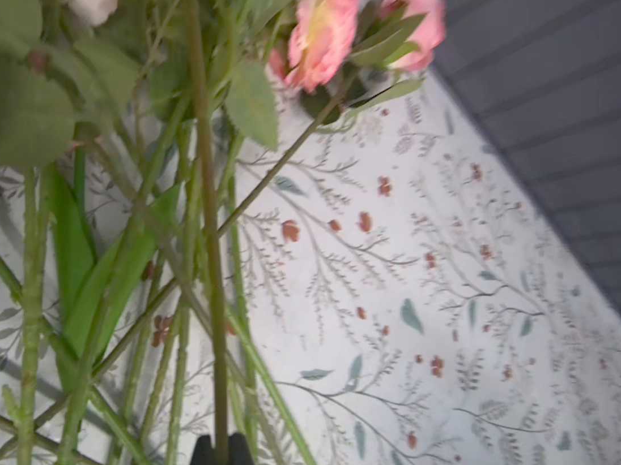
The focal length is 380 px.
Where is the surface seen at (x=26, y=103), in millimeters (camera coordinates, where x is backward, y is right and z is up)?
(-102, -87, 38)

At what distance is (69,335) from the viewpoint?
14.6 centimetres

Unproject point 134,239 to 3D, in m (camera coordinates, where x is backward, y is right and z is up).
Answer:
(-0.157, -0.078, -0.003)

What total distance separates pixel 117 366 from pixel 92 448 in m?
0.035

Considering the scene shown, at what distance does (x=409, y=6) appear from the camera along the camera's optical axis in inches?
12.67

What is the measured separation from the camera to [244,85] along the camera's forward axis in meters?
0.207

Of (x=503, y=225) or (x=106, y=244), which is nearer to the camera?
(x=106, y=244)

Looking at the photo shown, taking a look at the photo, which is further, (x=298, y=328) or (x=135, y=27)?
(x=298, y=328)

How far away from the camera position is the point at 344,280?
11.19 inches

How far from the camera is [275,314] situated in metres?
0.239

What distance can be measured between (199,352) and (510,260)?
0.358 meters

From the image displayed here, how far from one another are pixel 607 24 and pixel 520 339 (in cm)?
27.0

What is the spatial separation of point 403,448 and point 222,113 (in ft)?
0.834

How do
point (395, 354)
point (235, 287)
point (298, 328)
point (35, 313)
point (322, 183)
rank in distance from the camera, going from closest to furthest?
point (35, 313) → point (235, 287) → point (298, 328) → point (322, 183) → point (395, 354)

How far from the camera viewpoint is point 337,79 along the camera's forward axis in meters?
0.283

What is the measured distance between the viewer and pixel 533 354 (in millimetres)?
448

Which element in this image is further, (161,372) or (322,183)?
(322,183)

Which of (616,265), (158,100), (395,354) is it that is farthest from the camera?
(616,265)

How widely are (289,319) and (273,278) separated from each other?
0.027 metres

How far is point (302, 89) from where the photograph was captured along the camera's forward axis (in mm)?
284

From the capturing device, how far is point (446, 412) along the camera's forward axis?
337mm

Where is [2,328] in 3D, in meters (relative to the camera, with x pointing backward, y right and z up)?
(-0.138, -0.131, -0.039)

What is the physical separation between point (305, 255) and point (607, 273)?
0.536 metres
